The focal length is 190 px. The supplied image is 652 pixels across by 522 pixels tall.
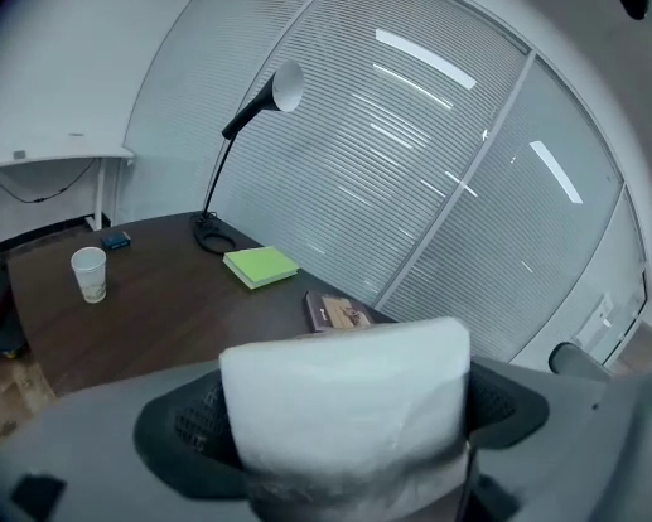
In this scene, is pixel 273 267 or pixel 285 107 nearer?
pixel 285 107

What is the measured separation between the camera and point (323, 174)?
0.77 meters

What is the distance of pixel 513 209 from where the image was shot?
60.9cm

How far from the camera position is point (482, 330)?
2.682 feet

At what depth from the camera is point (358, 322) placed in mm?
605

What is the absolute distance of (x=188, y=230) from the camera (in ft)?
2.13

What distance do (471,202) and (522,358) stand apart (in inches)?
46.12

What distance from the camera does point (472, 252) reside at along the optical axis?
0.72 meters

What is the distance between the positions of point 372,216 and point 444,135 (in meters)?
0.46

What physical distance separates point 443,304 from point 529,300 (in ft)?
1.82

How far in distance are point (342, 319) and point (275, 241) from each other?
52.1cm

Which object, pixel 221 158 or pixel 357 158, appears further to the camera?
pixel 221 158

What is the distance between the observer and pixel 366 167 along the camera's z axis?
0.72 m

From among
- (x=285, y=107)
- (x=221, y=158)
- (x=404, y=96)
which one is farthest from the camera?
(x=221, y=158)

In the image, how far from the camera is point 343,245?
2.782 feet

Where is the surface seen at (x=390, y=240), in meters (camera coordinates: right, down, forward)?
(0.279, -0.093, 0.797)

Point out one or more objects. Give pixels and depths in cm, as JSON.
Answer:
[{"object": "pack", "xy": [347, 402], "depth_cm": 5.4}]

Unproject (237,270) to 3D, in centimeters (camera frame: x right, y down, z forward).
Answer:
(-27.5, 2.8, 57.6)
